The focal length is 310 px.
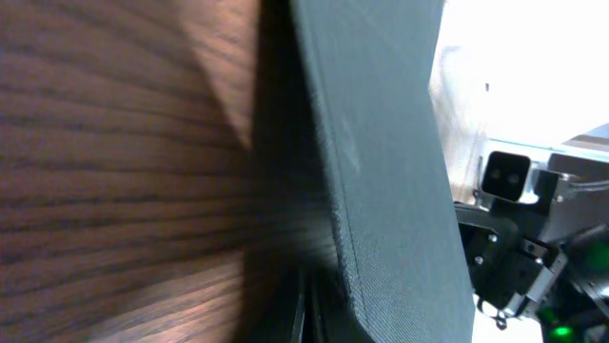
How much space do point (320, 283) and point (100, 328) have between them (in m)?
0.05

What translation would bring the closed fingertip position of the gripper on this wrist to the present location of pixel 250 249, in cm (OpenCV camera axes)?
(-2.0, -0.5, 1.8)

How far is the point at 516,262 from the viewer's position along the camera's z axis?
0.25 meters

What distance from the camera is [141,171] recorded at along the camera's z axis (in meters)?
0.07

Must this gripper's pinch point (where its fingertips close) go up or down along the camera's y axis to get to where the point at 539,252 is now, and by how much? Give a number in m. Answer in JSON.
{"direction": "down", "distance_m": 0.031}

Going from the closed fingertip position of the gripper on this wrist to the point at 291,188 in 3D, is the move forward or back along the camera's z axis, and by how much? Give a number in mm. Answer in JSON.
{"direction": "forward", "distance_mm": 31}

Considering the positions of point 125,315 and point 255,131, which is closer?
point 125,315

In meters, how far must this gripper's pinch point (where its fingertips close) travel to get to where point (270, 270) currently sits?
0.04

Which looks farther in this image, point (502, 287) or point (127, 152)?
point (502, 287)

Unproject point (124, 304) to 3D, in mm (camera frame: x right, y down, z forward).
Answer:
(-45, 32, 75)

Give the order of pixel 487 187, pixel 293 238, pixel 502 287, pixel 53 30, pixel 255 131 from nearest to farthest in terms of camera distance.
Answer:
pixel 53 30, pixel 255 131, pixel 293 238, pixel 502 287, pixel 487 187

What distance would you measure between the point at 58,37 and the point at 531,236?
32.8 cm

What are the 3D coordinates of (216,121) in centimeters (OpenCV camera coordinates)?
(-2.5, -1.4, 8.5)

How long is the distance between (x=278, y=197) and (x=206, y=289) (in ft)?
0.13

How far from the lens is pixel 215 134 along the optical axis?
0.09m

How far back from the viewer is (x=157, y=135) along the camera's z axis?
7.2cm

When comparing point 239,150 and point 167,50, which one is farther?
point 239,150

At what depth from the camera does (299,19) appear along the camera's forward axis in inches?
3.73

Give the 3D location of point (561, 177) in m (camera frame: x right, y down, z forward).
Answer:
(0.222, 0.005, 0.267)

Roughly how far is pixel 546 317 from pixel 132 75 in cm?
37.2

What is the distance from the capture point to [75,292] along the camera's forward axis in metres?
0.07

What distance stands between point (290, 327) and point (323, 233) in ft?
0.34

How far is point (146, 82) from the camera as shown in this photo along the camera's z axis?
0.218 feet

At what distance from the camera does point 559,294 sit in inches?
10.93

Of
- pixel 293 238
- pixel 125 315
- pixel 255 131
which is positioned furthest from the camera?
pixel 293 238

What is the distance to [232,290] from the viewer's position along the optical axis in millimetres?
110

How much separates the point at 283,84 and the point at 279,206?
4.7 centimetres
